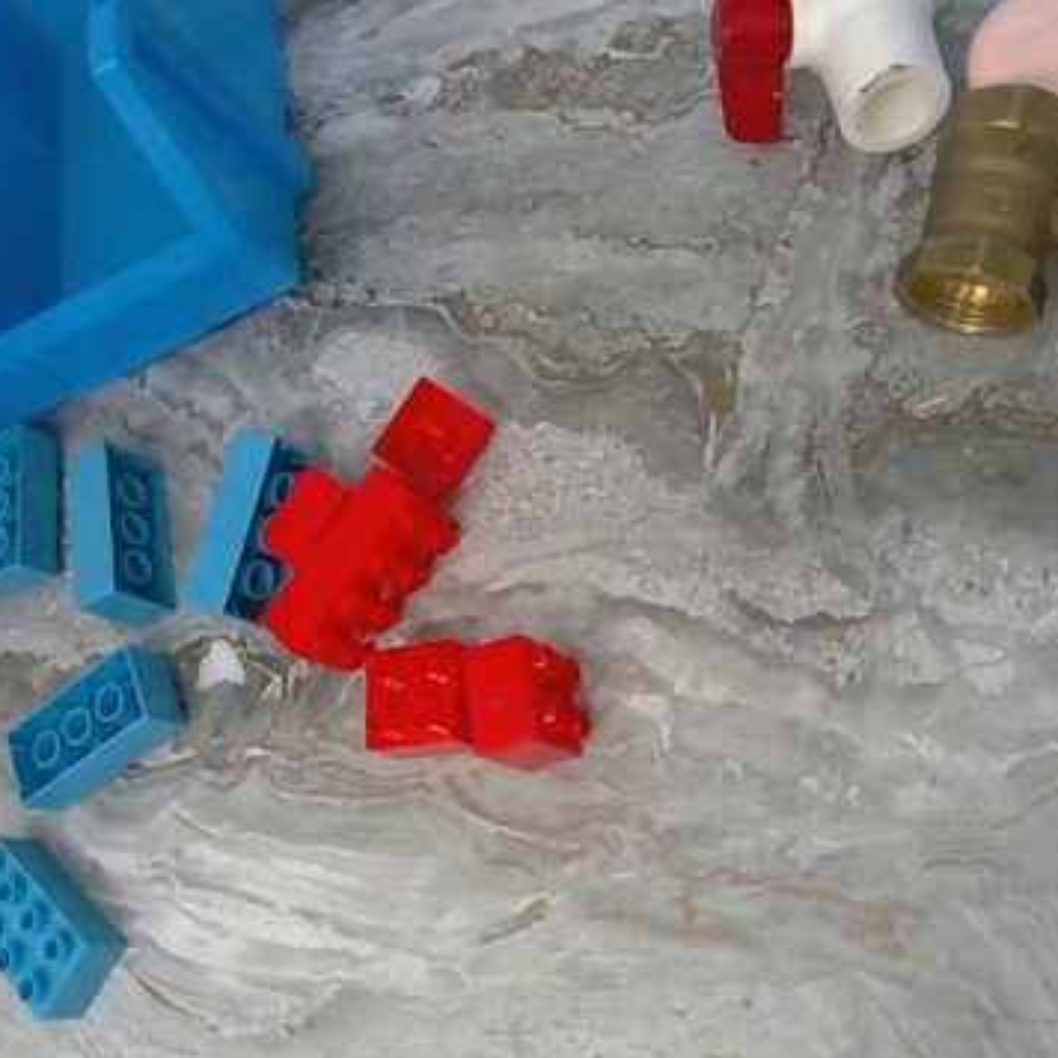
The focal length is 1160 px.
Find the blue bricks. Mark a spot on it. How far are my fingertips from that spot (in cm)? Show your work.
Where the fingertips would meet: pixel (525, 1008), depth ≈ 9.3 cm
Blue bricks: pixel (96, 723), depth ≈ 40.6 cm
Forward = object depth - fingertip depth = 40.6 - 9.3 = 31.3 cm
Right of the fingertips ≈ -14.7 cm
Down from the fingertips ≈ 1.9 cm
Straight-line distance = sqrt(forward^2 + right^2 + down^2) = sqrt(31.3^2 + (-14.7)^2 + 1.9^2) = 34.6 cm
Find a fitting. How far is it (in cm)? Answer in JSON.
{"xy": [991, 206], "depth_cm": 29.6}
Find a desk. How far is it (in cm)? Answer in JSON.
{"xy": [747, 896], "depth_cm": 30.9}
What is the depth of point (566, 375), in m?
0.382
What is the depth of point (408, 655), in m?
0.357
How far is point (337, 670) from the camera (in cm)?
39.2
